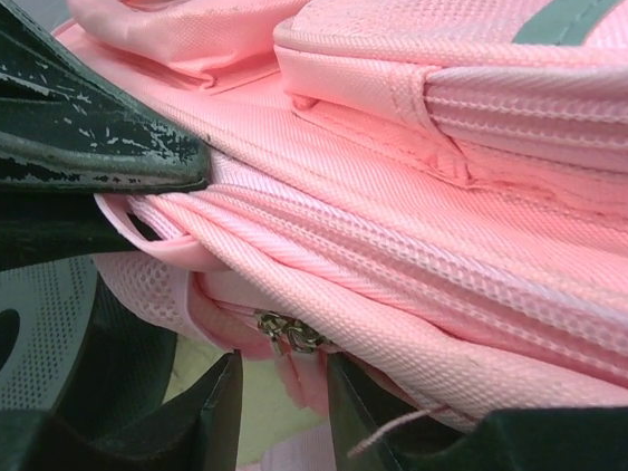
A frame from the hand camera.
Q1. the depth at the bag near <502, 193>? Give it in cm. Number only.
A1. 8

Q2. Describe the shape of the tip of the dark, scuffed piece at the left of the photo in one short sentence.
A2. It tapers to a narrow, blunt, rounded end.

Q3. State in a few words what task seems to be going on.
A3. Gripping or handling a pink bag's zipper

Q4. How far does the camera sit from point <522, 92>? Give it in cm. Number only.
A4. 7

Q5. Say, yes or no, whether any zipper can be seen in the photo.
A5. Yes, there is one.

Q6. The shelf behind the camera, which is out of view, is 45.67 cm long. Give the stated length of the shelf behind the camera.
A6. 45.67 cm

